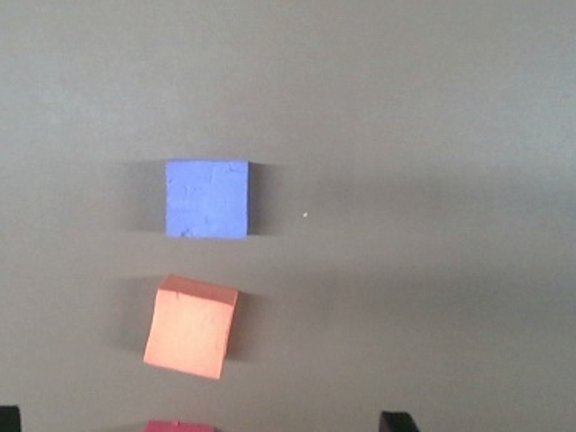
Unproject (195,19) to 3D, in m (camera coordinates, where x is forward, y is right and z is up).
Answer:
(0.493, -0.076, 0.162)

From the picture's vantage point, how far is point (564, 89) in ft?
1.690

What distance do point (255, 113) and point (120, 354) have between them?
24.1 cm

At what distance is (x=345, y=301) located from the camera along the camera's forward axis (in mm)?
527

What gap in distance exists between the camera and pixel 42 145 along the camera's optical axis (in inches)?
19.61

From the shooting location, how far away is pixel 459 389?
1.774 feet

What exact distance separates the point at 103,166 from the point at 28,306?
0.142m

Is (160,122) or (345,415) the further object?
(345,415)

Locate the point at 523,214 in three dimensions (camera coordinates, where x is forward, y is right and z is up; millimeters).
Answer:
(526, 197, 1)

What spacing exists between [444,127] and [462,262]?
0.116 meters

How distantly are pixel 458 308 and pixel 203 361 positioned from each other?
0.223m

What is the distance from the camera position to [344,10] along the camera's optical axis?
1.636ft

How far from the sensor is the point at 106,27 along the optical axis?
0.490 metres

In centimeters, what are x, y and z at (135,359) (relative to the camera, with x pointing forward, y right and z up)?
(52.4, -13.5, -12.7)

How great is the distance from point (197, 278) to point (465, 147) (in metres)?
0.252

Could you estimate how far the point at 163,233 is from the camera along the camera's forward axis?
512 millimetres

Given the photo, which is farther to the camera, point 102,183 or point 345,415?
point 345,415

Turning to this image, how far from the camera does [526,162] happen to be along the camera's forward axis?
0.520 metres

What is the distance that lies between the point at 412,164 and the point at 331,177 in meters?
0.068

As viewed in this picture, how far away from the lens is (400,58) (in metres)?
0.505
